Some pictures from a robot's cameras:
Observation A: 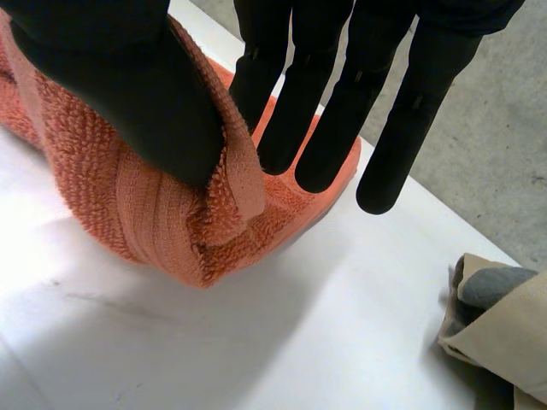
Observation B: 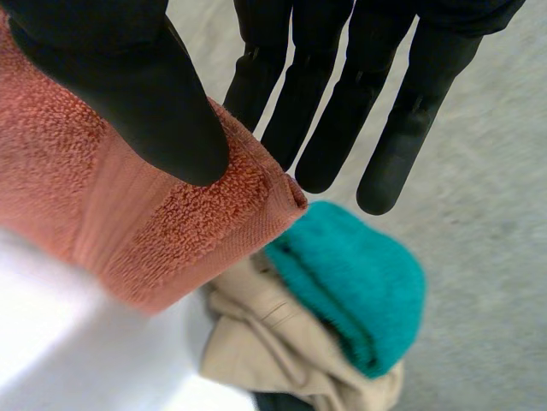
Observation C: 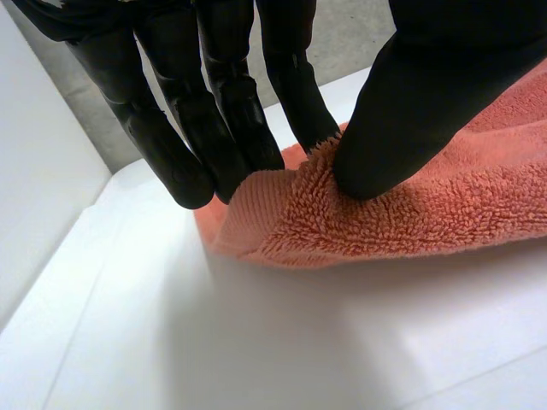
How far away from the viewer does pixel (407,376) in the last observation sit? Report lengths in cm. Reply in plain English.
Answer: 11.7 centimetres.
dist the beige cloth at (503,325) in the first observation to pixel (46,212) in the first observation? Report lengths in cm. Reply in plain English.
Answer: Roughly 21.8 centimetres.
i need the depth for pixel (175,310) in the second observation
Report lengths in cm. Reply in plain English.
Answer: Close to 37.8 centimetres.
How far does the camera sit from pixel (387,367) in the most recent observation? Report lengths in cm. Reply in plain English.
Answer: I'd say 12.2 centimetres.
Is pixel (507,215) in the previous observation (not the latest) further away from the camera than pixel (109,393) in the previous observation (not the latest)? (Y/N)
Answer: Y
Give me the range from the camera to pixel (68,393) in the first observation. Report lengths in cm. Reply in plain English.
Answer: It's 11.2 centimetres away.
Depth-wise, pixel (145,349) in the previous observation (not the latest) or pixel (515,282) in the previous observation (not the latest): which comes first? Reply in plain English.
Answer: Pixel (145,349) in the previous observation (not the latest), by the look of it.
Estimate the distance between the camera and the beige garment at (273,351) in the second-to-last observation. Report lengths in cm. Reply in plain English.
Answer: Roughly 33.2 centimetres from the viewpoint.
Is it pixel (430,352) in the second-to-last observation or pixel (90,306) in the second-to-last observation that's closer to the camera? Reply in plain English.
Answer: The closer one is pixel (90,306) in the second-to-last observation.
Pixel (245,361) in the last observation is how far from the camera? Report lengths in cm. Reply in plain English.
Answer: I'd say 14.9 centimetres.
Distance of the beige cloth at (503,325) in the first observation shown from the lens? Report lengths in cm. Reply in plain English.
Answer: The camera is 15.7 centimetres from the beige cloth at (503,325) in the first observation shown.
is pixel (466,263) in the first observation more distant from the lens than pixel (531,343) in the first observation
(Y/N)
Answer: Y
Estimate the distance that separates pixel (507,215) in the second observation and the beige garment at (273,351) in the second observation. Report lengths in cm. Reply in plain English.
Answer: Roughly 49.5 centimetres.
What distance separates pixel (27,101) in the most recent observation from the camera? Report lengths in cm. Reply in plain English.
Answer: 41.5 centimetres.
